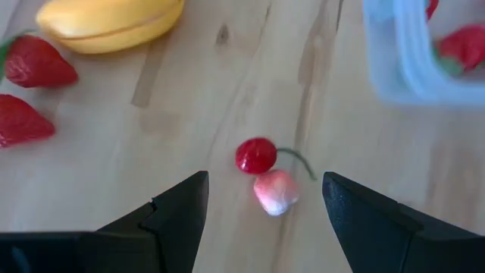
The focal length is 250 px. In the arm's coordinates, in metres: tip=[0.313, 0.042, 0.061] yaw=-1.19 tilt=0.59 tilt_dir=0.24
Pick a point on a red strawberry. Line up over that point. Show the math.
Red strawberry: at (35, 67)
Where the gripper would land: (255, 185)
Gap right in the picture ~ -0.129 m
Gap up in the picture ~ 0.067 m
Picture right, in the arm's axes = (cos(yaw), sin(yaw)) = (cos(-1.19), sin(-1.19)) = (0.372, -0.928)
Picture up, in the arm's axes = (-sin(yaw), cos(yaw)) = (0.928, 0.372)
Move = gap right * picture right + gap up * picture up = -0.129 * (0.372, -0.928) + 0.067 * (0.928, 0.372) = (0.014, 0.145) m
Goal = tip + move = (0.313, 0.042) + (0.014, 0.145) = (0.327, 0.187) m
Distance to move = sqrt(0.014**2 + 0.145**2) = 0.146 m
Lined up already (within 0.02 m)? 0.146 >= 0.02, so no
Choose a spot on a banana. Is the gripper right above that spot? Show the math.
Banana: at (96, 26)
Where the gripper would land: (255, 185)
Gap right in the picture ~ -0.095 m
Gap up in the picture ~ 0.091 m
Picture right, in the arm's axes = (cos(yaw), sin(yaw)) = (cos(-1.19), sin(-1.19)) = (0.372, -0.928)
Picture up, in the arm's axes = (-sin(yaw), cos(yaw)) = (0.928, 0.372)
Move = gap right * picture right + gap up * picture up = -0.095 * (0.372, -0.928) + 0.091 * (0.928, 0.372) = (0.049, 0.122) m
Goal = tip + move = (0.313, 0.042) + (0.049, 0.122) = (0.362, 0.164) m
Distance to move = sqrt(0.049**2 + 0.122**2) = 0.131 m
Lined up (within 0.02 m)? 0.131 >= 0.02, so no
